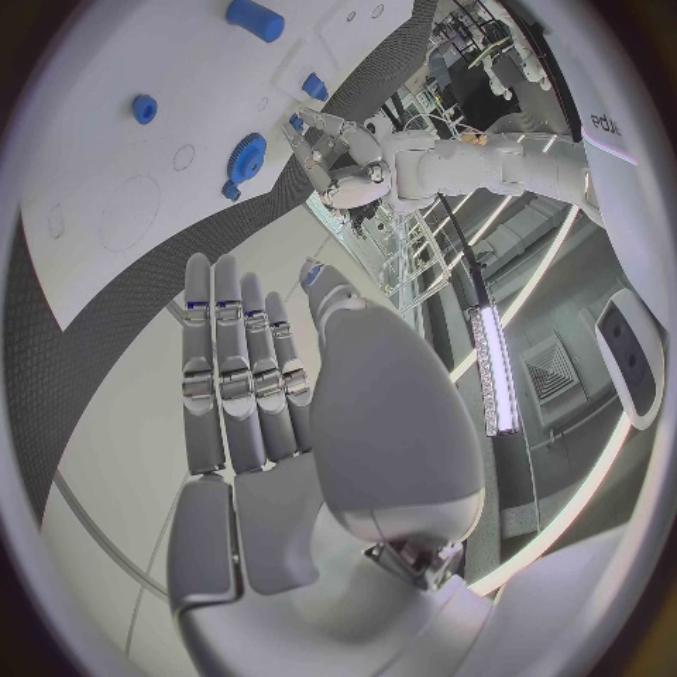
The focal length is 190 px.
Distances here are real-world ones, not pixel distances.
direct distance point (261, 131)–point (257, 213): 24 centimeters
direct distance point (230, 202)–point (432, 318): 261 centimeters
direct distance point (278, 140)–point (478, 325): 72 centimeters
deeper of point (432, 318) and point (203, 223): Point (432, 318)
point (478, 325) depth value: 56 centimeters
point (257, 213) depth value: 40 centimeters
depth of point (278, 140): 23 centimeters
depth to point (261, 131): 18 centimeters
